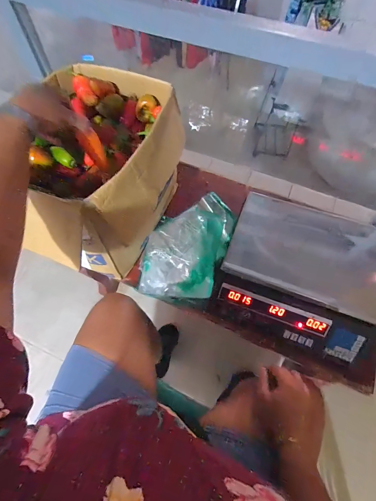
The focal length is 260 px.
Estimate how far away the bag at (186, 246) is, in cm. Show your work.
Edge pixels: (209, 192), (171, 299)
Actual span ≈ 29.3 cm
Apparent span = sqrt((209 - 171)^2 + (299 - 192)^2) = 114 px
Depth = focal length * actual span / apparent span = 260 * 29.3 / 114 = 66.8 cm
